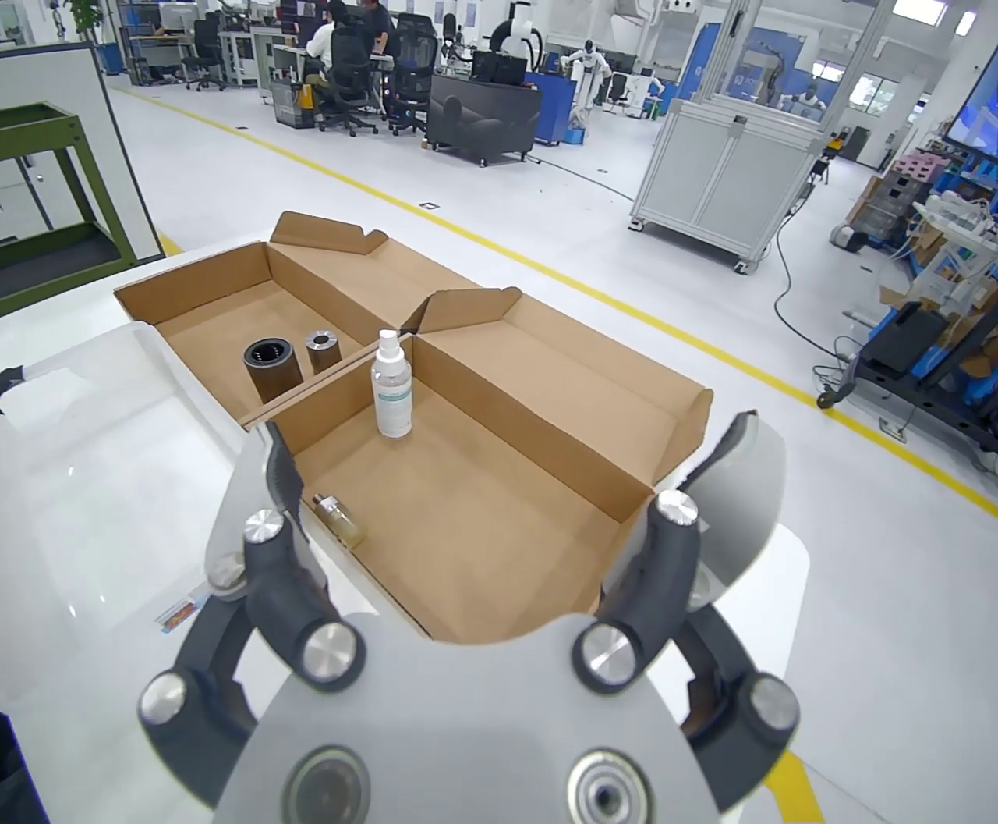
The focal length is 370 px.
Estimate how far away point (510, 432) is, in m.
0.442
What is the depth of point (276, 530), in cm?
8.4
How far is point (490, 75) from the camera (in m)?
3.246
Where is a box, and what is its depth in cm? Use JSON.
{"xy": [497, 516], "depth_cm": 38.9}
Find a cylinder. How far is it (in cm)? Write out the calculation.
Location: (271, 364)
Opposite edges: (251, 377), (294, 355)
Size in the image = √((294 − 251)² + (377 − 355)²) = 48 px
Physical size ≈ 5.0 cm
Distance from the camera = focal length × physical size ÷ size in the image = 370 × 5.0 ÷ 48 = 38.5 cm
